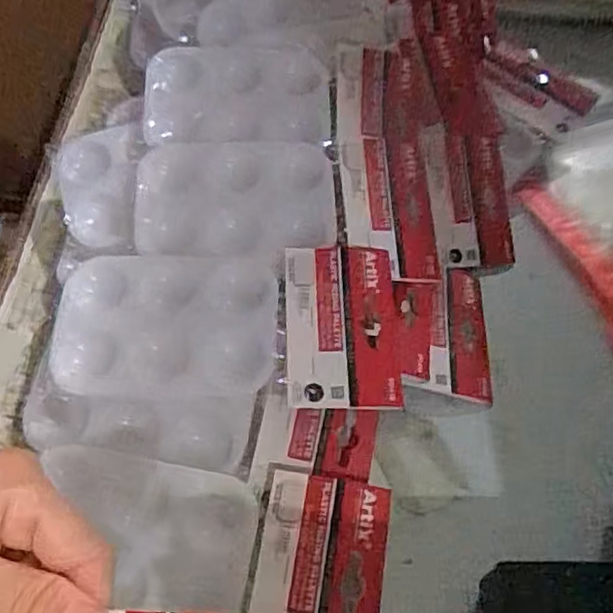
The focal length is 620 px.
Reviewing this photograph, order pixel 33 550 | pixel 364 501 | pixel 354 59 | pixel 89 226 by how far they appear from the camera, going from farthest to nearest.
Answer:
pixel 354 59 → pixel 89 226 → pixel 364 501 → pixel 33 550

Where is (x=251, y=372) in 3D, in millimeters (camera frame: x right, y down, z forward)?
(-31, 36, 345)

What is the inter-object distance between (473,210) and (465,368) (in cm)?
12.4

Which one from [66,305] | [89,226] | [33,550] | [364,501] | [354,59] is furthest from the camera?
[354,59]

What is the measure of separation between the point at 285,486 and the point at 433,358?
0.414 ft

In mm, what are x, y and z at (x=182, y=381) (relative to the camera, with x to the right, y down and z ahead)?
(-68, 41, 343)

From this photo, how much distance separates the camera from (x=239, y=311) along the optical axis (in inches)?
14.17

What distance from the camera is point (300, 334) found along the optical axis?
353 mm

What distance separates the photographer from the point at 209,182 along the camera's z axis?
15.57 inches

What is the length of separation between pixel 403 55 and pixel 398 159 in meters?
0.084

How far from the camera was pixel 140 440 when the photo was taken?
33.9 centimetres

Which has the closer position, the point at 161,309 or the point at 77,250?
the point at 161,309

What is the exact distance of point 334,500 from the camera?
12.83 inches

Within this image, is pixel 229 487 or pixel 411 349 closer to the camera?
pixel 229 487

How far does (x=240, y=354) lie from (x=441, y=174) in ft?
0.683

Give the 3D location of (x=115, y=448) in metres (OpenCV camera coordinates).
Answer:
(-0.103, 0.077, 0.336)

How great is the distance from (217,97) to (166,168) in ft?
0.205

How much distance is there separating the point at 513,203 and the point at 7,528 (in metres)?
0.410

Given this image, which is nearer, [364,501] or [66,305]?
[364,501]

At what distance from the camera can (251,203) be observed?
38.9cm

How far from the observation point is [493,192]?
464 millimetres

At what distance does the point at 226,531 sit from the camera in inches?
12.76

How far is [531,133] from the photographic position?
19.66 inches
